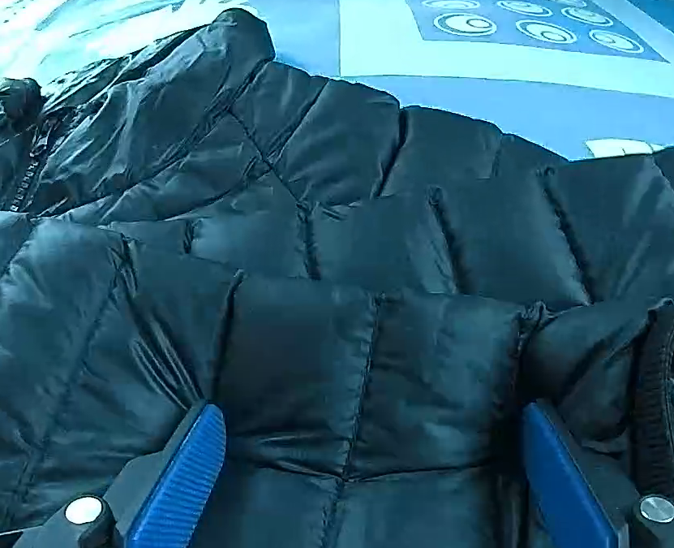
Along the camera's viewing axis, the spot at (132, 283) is 11.7 cm out.
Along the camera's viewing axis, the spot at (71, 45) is 33.2 cm out.
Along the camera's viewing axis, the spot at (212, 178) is 16.6 cm out.
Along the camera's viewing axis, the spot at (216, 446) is 10.0 cm out.
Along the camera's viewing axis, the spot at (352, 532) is 9.1 cm out.
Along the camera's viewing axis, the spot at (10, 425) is 9.6 cm out.
